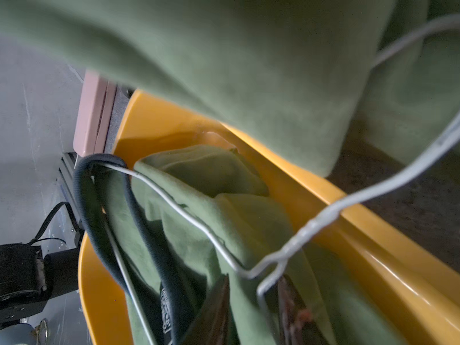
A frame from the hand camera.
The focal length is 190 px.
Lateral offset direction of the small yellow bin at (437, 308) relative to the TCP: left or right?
Right
